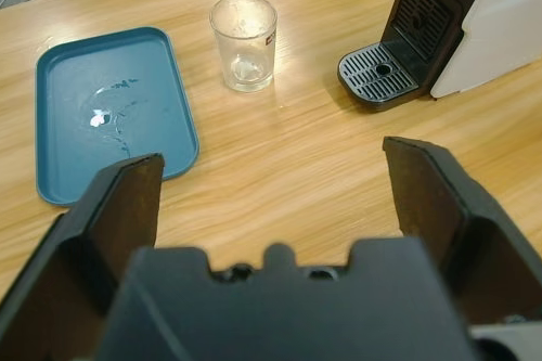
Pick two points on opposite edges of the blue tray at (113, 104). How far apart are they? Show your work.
True span ≈ 17.3 cm
Opposite edges: (35, 132), (183, 92)
Span in the image = √((183 − 35)² + (132 − 92)²) = 153 px
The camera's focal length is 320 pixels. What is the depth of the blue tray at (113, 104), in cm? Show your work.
Depth = focal length × true span ÷ span in the image = 320 × 17.3 ÷ 153 = 36.2 cm
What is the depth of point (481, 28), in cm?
30.4
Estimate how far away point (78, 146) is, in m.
0.367
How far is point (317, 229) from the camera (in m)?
0.326
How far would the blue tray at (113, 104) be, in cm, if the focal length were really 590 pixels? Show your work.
Depth = focal length × true span ÷ span in the image = 590 × 17.3 ÷ 153 = 66.7 cm
